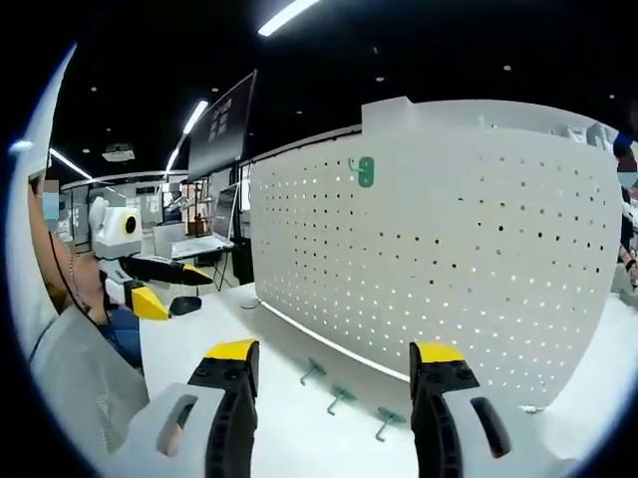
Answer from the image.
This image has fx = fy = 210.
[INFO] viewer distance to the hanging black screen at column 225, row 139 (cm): 64.1
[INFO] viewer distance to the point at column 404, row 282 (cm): 26.7
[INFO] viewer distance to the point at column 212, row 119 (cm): 70.8
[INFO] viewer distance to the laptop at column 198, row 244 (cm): 79.5
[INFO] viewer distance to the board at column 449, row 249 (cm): 22.1
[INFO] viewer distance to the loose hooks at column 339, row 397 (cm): 24.9
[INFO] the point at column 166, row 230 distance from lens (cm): 326.0
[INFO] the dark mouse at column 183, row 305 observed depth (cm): 44.5
